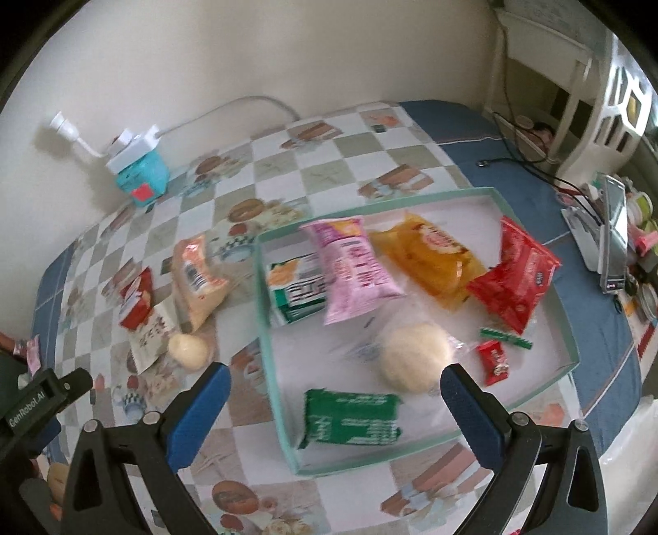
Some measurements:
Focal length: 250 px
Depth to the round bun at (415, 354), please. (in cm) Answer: 17.6 cm.
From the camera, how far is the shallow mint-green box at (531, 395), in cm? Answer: 16.0 cm.
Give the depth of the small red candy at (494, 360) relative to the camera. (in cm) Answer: 18.2 cm.
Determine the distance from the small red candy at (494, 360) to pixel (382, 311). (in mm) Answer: 112 mm.
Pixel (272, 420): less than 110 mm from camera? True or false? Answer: False.
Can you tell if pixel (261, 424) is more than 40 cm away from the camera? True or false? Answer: False.
